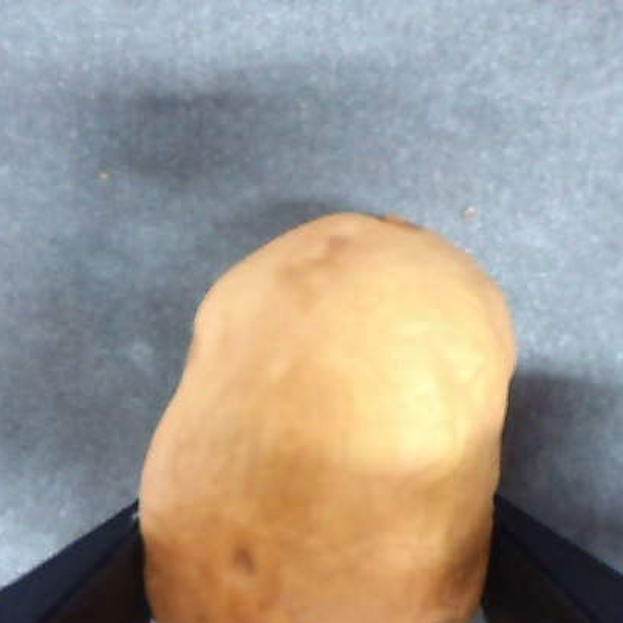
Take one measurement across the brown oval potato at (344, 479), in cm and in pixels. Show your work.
Real size ≈ 5.4 cm
Opposite edges: (147, 453), (494, 499)
Apparent size = √((494 - 147)² + (499 - 453)²) = 350 px
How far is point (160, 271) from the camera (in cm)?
17.9
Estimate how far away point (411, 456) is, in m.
0.092
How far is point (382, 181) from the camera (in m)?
0.152
